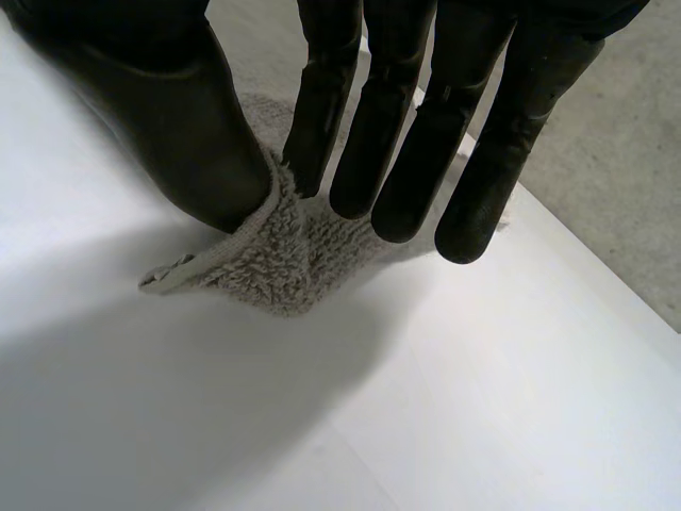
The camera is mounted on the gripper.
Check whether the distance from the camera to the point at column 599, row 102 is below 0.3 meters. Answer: no
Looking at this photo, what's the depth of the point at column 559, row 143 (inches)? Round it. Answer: I'd say 22 inches.
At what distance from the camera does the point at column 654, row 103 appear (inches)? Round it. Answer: 19 inches.
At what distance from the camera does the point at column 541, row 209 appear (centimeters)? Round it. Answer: Looks like 56 centimeters.
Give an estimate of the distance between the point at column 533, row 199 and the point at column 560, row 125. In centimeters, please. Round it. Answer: About 10 centimeters, straight-line.
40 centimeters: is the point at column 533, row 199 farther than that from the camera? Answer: yes
